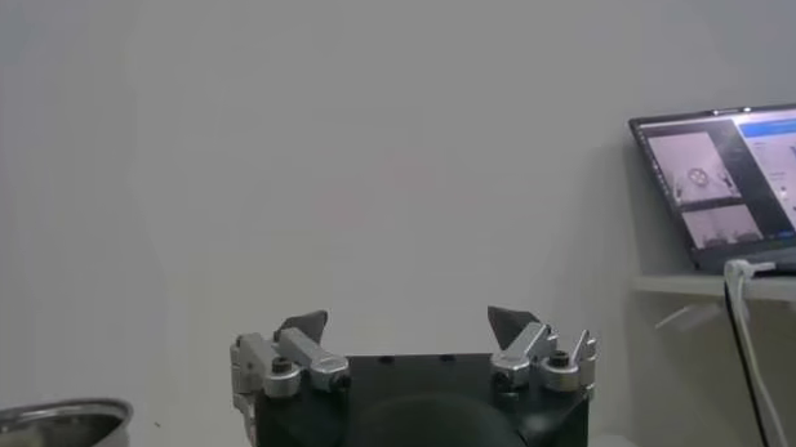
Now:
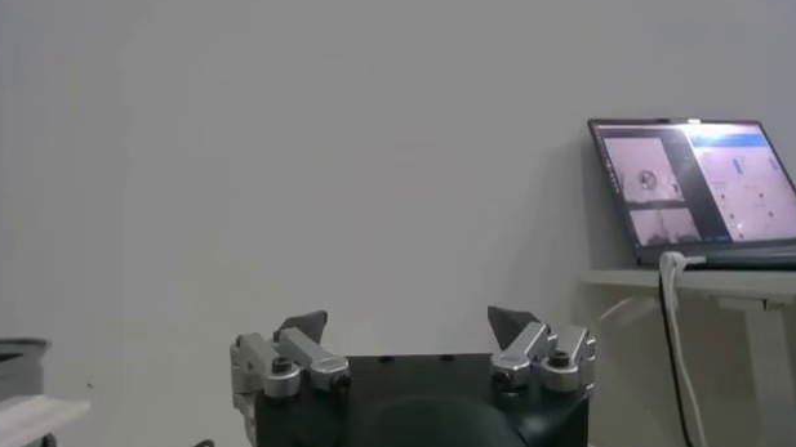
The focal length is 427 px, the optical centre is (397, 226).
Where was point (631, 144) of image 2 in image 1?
[677, 142]
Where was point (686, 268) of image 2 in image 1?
[755, 276]
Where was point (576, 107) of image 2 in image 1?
[614, 107]
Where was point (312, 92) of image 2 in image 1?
[344, 118]
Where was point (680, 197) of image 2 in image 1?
[735, 193]
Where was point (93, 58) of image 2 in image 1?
[131, 106]
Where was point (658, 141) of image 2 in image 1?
[706, 135]
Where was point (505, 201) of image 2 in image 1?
[547, 212]
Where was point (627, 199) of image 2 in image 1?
[678, 200]
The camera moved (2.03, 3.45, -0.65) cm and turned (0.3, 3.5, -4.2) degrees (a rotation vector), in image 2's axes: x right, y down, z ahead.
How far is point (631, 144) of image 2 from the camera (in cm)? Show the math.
Same point in image 1: (677, 142)
Lens distortion: small
With the camera's turn undone = (677, 142) rotated by (-0.3, -3.5, 4.2) degrees = (646, 166)
Shift in y = 166 − 144 = 22 px
Pixels from centre = 166 − 226 = -60 px
Depth = (focal length × move down − pixels from centre × move ahead) / shift = (427 × 3.45 − (-60) × (-0.65)) / 22 = (1473.15 − 39) / 22 = 1434.15 / 22 = 65.2 cm
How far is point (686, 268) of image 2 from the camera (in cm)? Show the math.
Same point in image 1: (755, 276)
Lens distortion: small
With the camera's turn undone = (755, 276) rotated by (-0.3, -3.5, 4.2) degrees = (709, 300)
Shift in y = 300 − 268 = 32 px
Pixels from centre = 300 − 226 = 74 px
Depth = (focal length × move down − pixels from centre × move ahead) / shift = (427 × 3.45 − 74 × (-0.65)) / 32 = (1473.15 − (-48.1)) / 32 = 1521.25 / 32 = 47.5 cm
